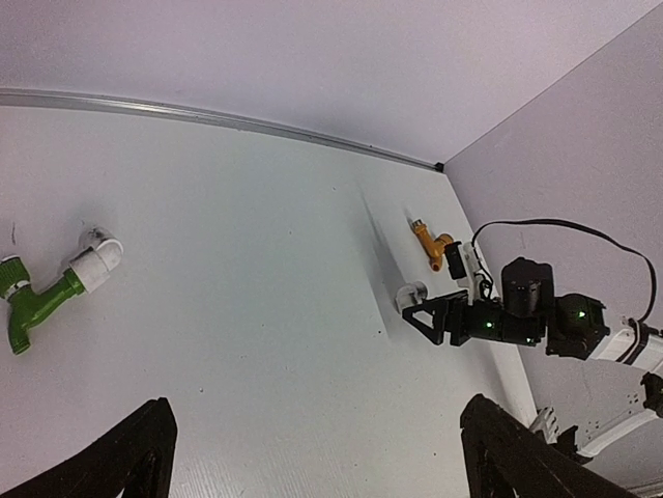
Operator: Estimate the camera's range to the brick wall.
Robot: not in view
Operator: At which pixel can you see the yellow-gold faucet, and how far away, in centimeters?
Robot: <429, 242>, 68.2cm
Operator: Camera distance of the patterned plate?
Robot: not in view
Operator: How far apart, point to point, are the spot at <583, 276> and the spot at <92, 156>?
Robot: 97.6cm
Operator: Give the depth of the spot at <138, 350> relative to the camera.
Robot: 31.0cm
